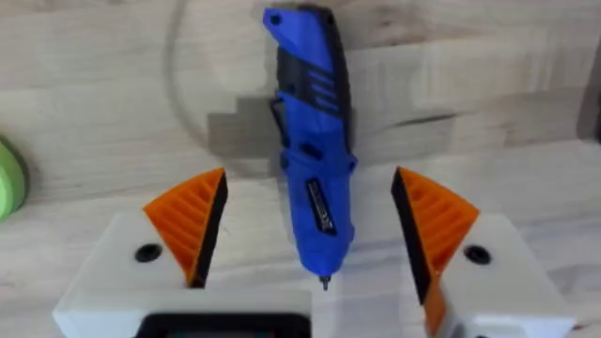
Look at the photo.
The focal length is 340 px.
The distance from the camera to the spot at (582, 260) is 348 mm.
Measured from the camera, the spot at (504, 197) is 307 mm away.
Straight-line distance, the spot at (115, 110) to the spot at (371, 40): 191 mm.
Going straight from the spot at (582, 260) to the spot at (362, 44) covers 320 mm.
